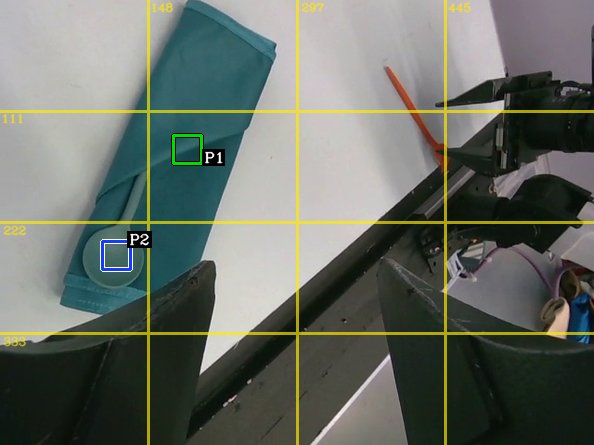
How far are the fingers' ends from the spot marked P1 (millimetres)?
175

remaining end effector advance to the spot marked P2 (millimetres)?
68

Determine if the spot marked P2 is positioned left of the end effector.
yes

